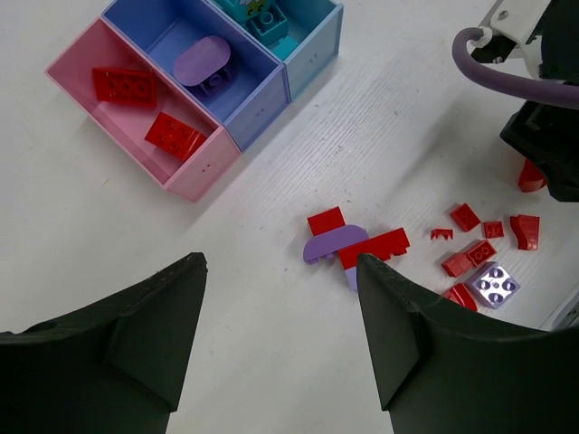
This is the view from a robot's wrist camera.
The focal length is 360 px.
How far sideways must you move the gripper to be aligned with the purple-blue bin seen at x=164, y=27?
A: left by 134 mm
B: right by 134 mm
A

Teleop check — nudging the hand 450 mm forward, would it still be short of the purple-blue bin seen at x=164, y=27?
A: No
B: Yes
A

